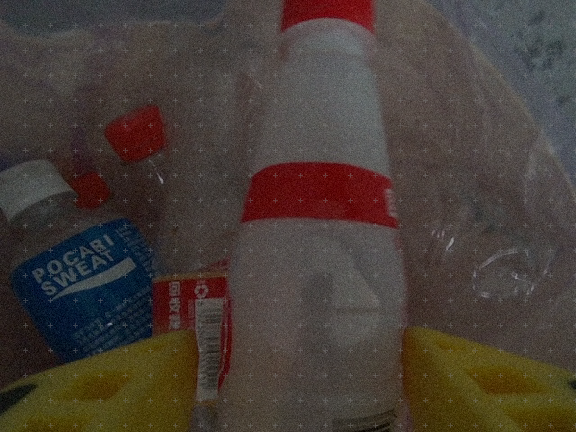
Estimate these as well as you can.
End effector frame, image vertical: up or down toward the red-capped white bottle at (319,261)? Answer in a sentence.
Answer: The gripper should go up.
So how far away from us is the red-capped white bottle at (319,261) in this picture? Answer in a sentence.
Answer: It's 8 cm away.
